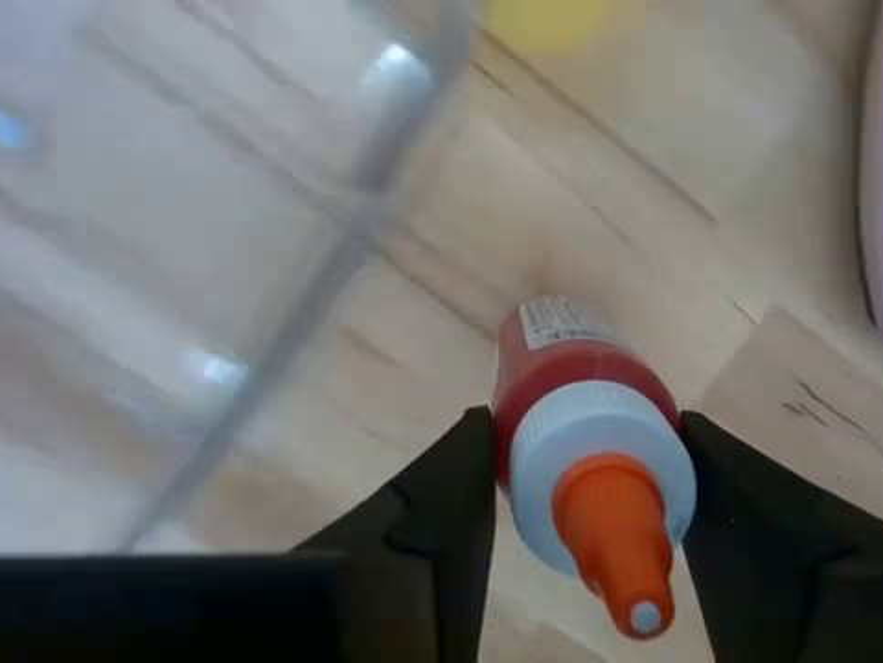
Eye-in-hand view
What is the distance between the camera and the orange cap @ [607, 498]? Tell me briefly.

Estimated at 7.5 centimetres.

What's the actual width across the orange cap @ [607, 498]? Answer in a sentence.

I'd estimate 1.1 centimetres.

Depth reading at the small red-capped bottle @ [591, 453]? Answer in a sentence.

I'd estimate 8.2 centimetres.

